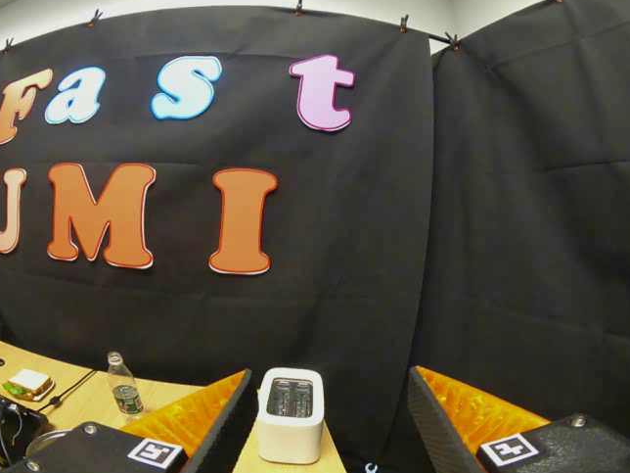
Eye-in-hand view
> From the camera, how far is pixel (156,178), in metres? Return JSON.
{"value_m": 0.784}
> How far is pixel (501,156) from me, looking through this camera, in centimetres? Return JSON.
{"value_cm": 71.7}
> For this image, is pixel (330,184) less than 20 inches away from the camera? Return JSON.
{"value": false}
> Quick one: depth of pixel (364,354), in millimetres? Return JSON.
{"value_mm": 879}
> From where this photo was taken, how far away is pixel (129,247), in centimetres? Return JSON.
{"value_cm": 77.8}
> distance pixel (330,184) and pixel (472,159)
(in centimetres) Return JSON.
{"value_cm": 44.1}
